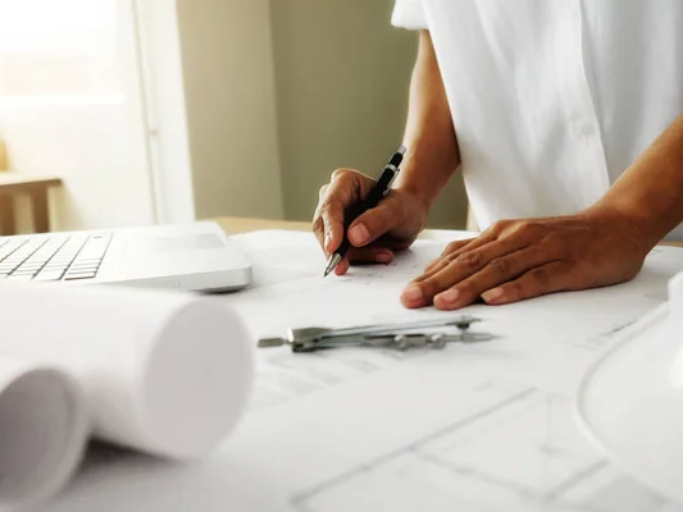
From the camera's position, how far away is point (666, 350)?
28 cm

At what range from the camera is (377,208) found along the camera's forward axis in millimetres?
737

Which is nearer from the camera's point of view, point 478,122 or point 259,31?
point 478,122

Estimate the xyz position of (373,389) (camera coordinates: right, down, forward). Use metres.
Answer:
(0.02, 0.07, 0.35)

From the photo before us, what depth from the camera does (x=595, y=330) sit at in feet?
1.46

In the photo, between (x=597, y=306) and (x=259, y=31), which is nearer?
(x=597, y=306)

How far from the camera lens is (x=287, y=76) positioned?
1.98 meters

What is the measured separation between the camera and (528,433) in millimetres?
294

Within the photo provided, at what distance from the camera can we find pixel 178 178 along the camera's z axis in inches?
74.5

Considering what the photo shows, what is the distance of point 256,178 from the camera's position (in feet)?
6.51

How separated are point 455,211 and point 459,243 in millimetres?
1433

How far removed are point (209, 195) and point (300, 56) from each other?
1.52 feet

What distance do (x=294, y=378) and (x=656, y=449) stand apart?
193mm

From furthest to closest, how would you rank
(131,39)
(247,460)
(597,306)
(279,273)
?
1. (131,39)
2. (279,273)
3. (597,306)
4. (247,460)

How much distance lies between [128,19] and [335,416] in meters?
1.77

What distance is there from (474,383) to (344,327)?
131 millimetres

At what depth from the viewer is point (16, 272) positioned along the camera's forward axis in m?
0.60

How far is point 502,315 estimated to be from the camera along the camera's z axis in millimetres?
492

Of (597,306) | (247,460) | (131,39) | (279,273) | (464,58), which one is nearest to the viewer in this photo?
(247,460)

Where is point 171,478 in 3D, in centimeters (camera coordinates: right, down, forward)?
(-6, 8, 26)

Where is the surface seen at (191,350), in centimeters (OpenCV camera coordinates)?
(-5, 3, 25)

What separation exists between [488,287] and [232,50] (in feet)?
4.99
